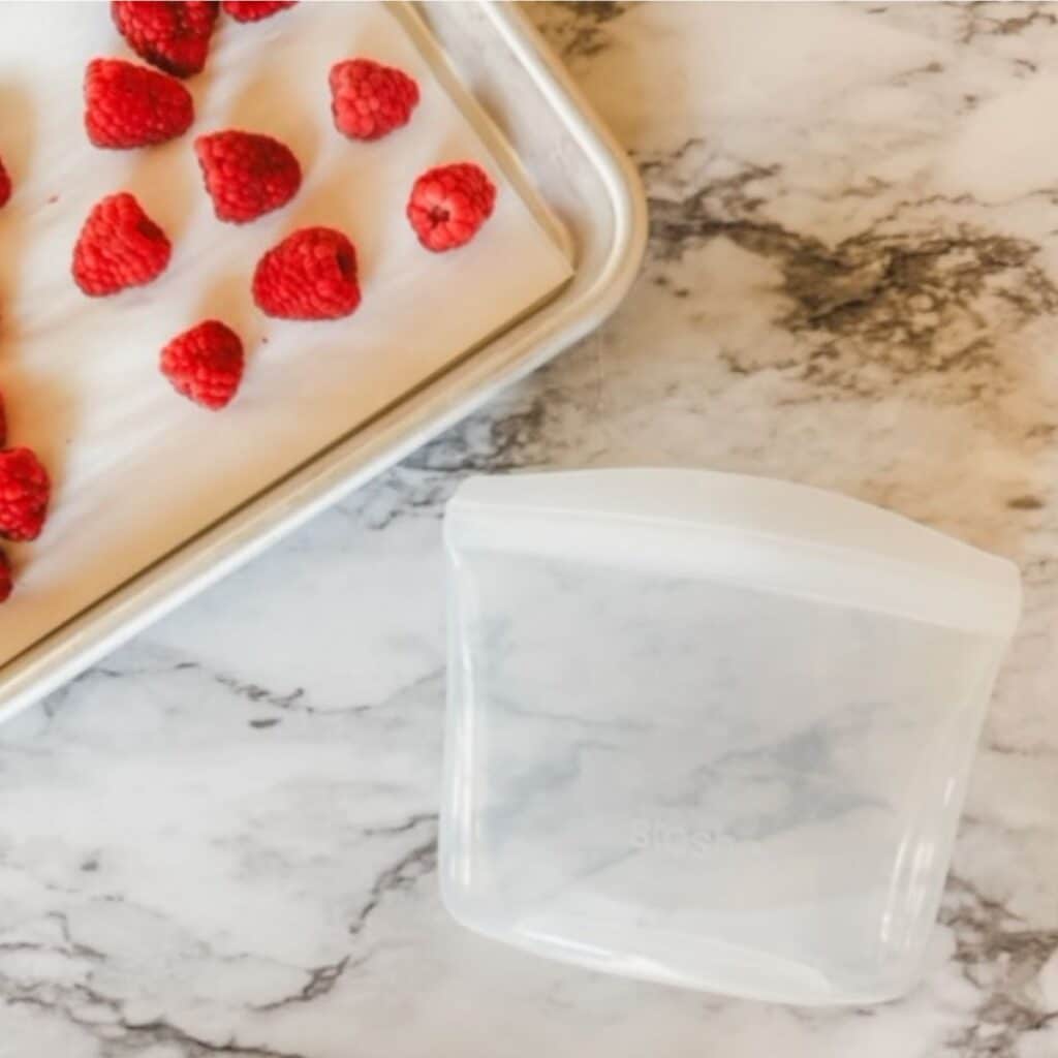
Q: What is the depth value of pixel <597, 211>?
1: 60.5 cm 2: 35.8 cm
A: 1: 60.5 cm
Q: How much distance separates the camera from the raspberry at <133, 104>?
1: 394.6 cm 2: 211.5 cm 3: 113.4 cm 4: 60.7 cm
A: 4: 60.7 cm
Q: Estimate the camera's range to the fresh raspberry at <308, 276>.
1: 59.8 cm 2: 38.1 cm
A: 1: 59.8 cm
Q: is the camera less than 28 cm away from the clear silicone bag at <712, 728>
1: No 2: Yes
A: 1: No
Q: How far from the camera would you say pixel <316, 58> is?
1: 62.6 cm 2: 44.7 cm
A: 1: 62.6 cm
Q: Tell me the distance between the camera and pixel <687, 583>.
1: 27.8 cm 2: 57.6 cm
A: 2: 57.6 cm
